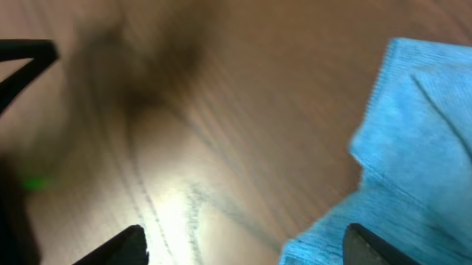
Question: Give the distance from the end effector fingertips to the cloth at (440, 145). (Unit: centimeters)
Answer: 16.2

